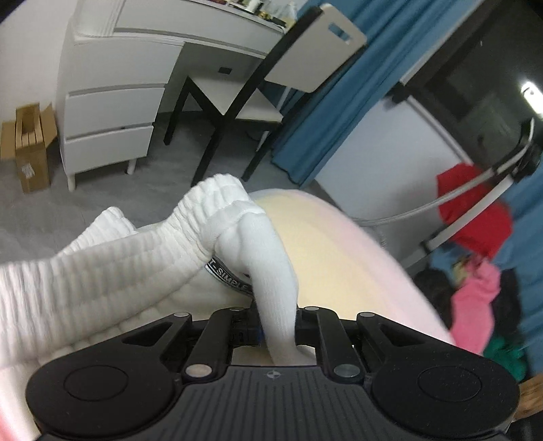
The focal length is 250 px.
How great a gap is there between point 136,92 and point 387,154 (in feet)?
4.211

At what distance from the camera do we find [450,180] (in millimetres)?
871

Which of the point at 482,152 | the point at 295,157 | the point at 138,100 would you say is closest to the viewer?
the point at 138,100

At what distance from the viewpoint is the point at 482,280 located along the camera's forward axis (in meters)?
0.834

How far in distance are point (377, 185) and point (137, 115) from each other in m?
1.291

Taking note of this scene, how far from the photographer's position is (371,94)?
1.171 meters

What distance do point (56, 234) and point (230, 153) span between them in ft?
3.622

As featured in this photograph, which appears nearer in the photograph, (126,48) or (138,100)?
(126,48)

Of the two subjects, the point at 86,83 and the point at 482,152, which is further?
the point at 482,152

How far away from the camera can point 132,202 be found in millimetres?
971

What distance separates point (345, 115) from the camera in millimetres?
1292

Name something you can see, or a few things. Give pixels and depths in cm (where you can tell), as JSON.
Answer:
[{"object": "black-legged chair", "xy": [258, 84], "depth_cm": 81.6}, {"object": "cardboard box", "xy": [27, 146]}, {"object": "white garment", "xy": [143, 258]}]

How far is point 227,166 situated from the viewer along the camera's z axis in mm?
1424

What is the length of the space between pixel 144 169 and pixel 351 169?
46.24 inches

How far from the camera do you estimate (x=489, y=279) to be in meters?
0.833

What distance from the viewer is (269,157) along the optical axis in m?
1.684

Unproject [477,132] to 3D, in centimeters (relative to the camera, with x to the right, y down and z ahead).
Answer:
(109.5, -55.5, 95.6)

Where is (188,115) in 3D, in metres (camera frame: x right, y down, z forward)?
(-0.570, -0.790, 1.475)
